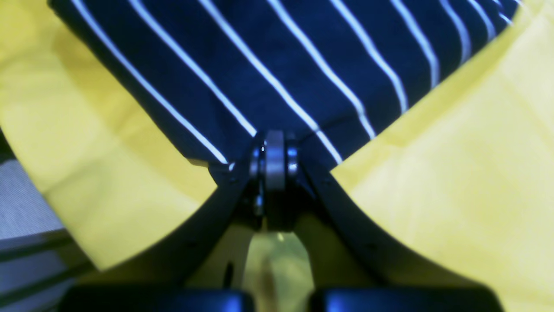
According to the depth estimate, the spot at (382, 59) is 17.8 centimeters from the camera.
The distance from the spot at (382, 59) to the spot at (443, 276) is 16.9 centimeters.
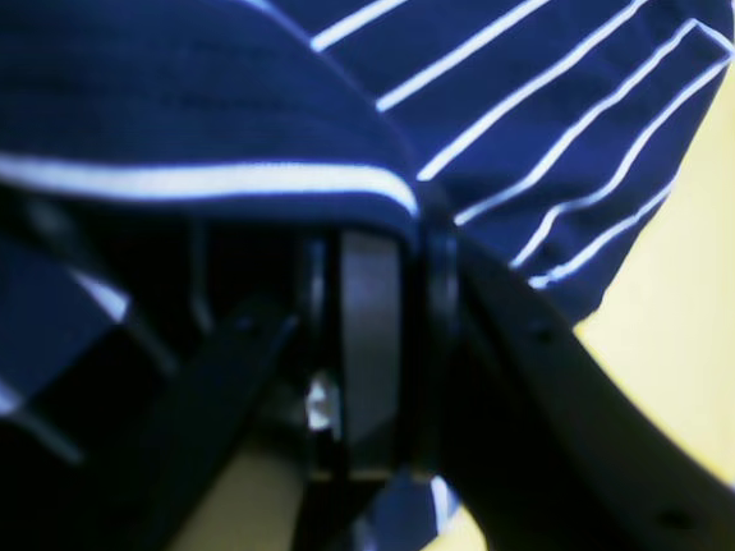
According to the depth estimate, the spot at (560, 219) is 27.5 centimeters from the camera.
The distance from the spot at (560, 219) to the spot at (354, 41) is 11.3 centimeters.
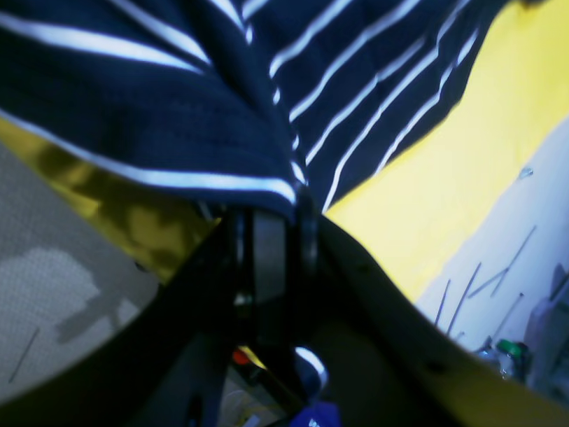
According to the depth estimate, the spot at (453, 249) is 39.8 centimeters from the camera.
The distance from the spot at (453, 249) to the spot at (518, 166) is 12.4 centimeters.
